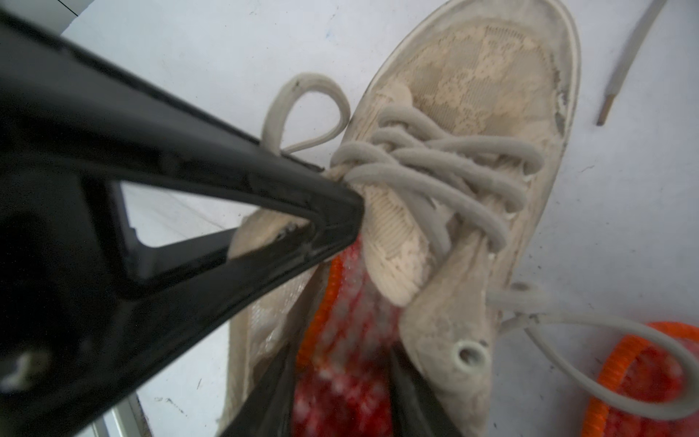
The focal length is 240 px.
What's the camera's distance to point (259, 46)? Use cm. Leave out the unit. 21.3
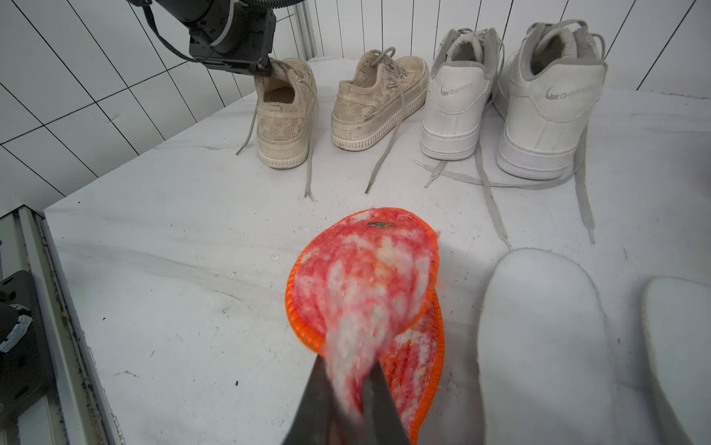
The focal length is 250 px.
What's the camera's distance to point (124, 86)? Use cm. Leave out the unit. 48.1
